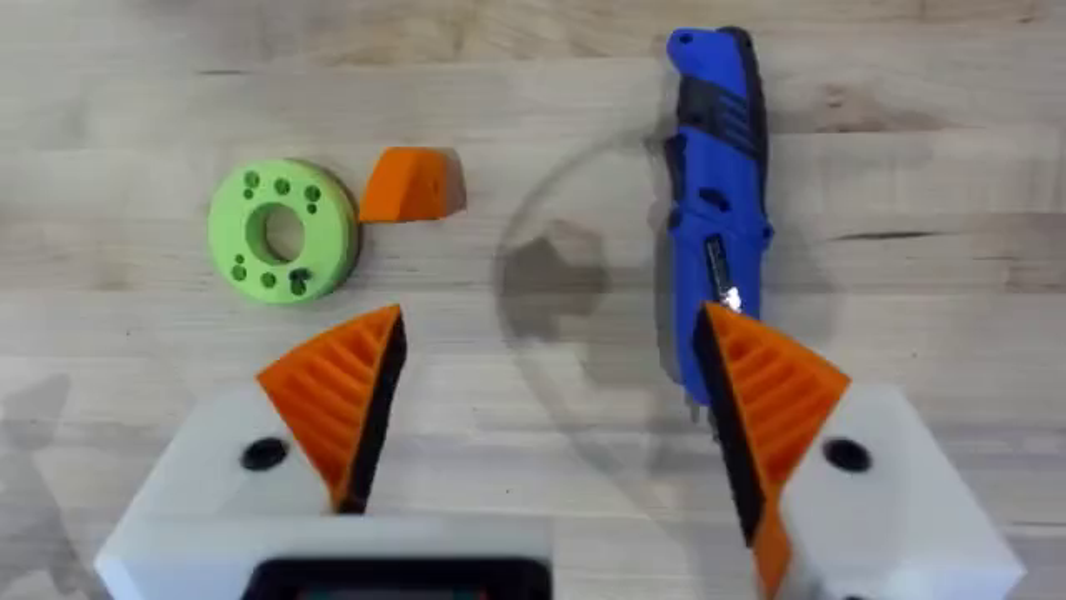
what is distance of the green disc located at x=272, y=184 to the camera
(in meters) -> Close to 0.361 m.
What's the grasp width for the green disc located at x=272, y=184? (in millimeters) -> Just about 91 mm.
